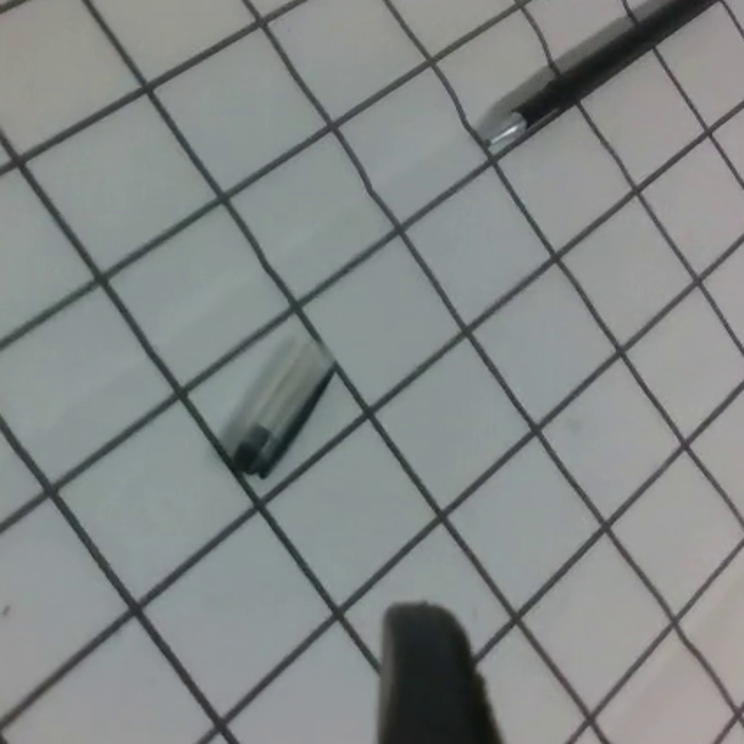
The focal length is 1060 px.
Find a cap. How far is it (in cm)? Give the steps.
Position in the image: (279, 414)
Opposite edges: (249, 385), (305, 422)
Size in pixels = sqrt((305 - 249)^2 + (422 - 385)^2) = 67 px
Real size: about 2.3 cm
Distance = focal length * real size / size in pixels = 1060 * 2.3 / 67 = 36.4 cm
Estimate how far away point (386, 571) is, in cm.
36.5
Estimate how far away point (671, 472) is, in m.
0.42
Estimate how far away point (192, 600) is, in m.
0.34
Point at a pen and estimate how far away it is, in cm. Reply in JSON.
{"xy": [600, 58], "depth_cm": 44.3}
